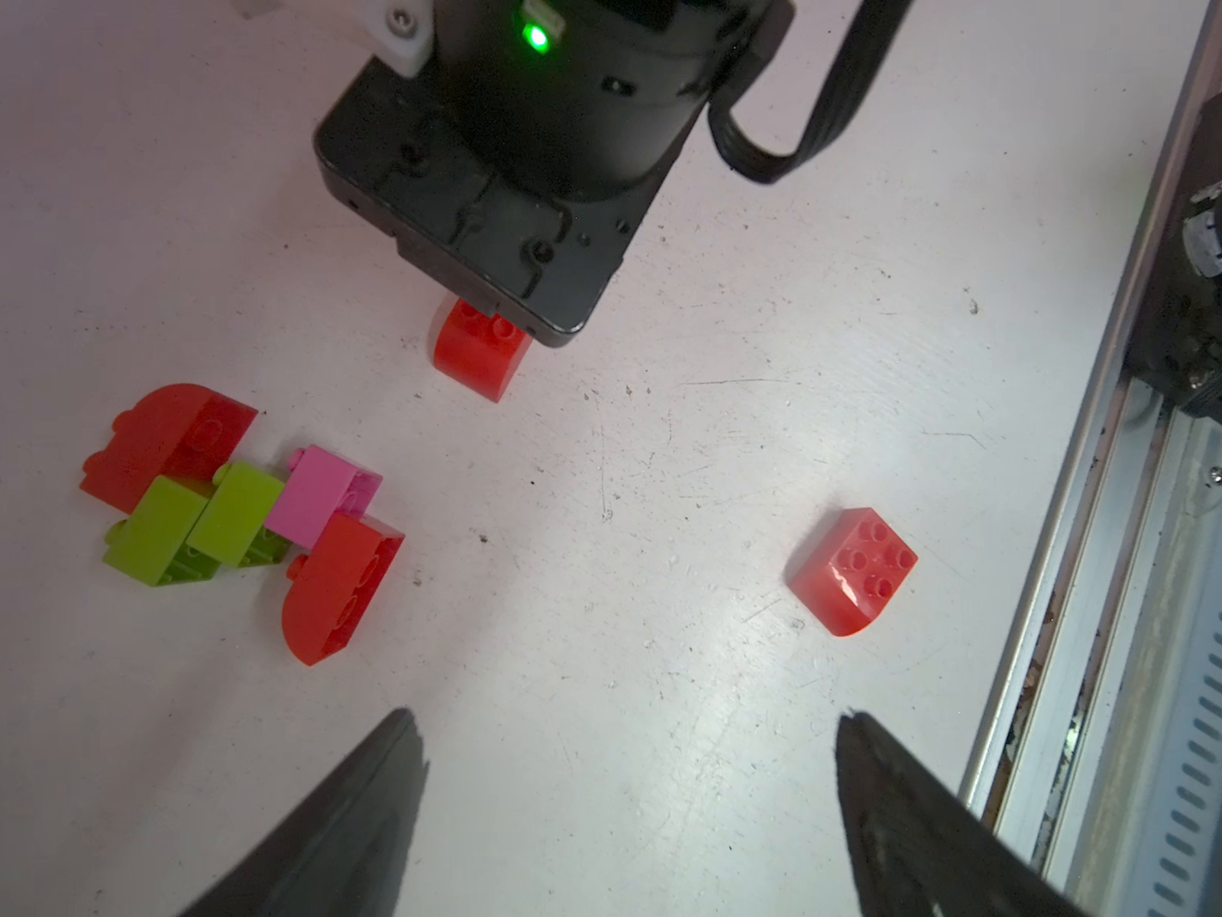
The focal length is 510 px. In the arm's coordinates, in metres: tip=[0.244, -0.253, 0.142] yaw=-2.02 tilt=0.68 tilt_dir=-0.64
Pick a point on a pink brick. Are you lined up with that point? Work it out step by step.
Pink brick: at (327, 488)
Spot straight below the gripper: (574, 638)
Error right in the image ≈ -0.093 m
Error up in the image ≈ 0.055 m
Image right, in the arm's axes = (cos(yaw), sin(yaw)) = (cos(-2.02), sin(-2.02)) = (-0.434, -0.901)
Image up, in the arm's axes = (-sin(yaw), cos(yaw)) = (0.901, -0.434)
Move = error right × image right + error up × image up = -0.093 × (-0.434, -0.901) + 0.055 × (0.901, -0.434) = (0.090, 0.060) m
Target = tip + move = (0.244, -0.253) + (0.090, 0.060) = (0.334, -0.193) m
Distance to move = √(0.090² + 0.060²) = 0.108 m
Lined up (within 0.02 m)? 0.108 ≥ 0.02, so no
